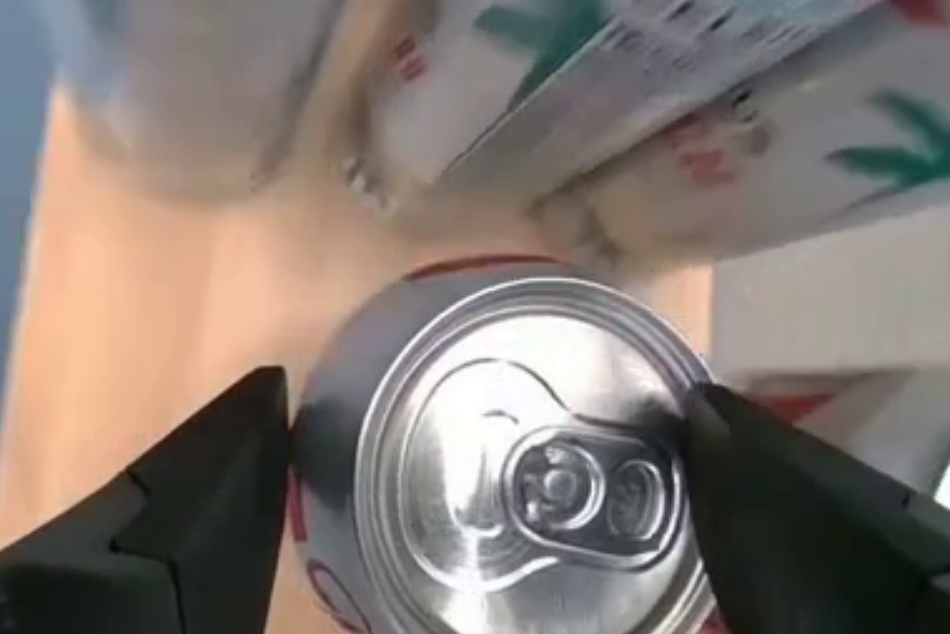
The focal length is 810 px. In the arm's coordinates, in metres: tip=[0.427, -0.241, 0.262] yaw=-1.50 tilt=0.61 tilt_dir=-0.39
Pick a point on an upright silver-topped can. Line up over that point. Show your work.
Upright silver-topped can: pixel (535, 489)
Spot straight below the gripper: (496, 425)
Gap right in the picture ≈ 0.000 m
Gap up in the picture ≈ -0.008 m
Picture right, in the arm's axes = (cos(yaw), sin(yaw)) = (cos(-1.50), sin(-1.50)) = (0.071, -0.997)
Picture up, in the arm's axes = (-sin(yaw), cos(yaw)) = (0.997, 0.071)
Move = gap right · picture right + gap up · picture up = 0.000 · (0.071, -0.997) + (-0.008) · (0.997, 0.071) = (-0.008, -0.001) m
Target = tip + move = (0.427, -0.241) + (-0.008, -0.001) = (0.419, -0.242) m
Distance to move = √((-0.008)² + (-0.001)²) = 0.008 m
Lined up before moving (within 0.02 m)? 0.008 < 0.02, so yes
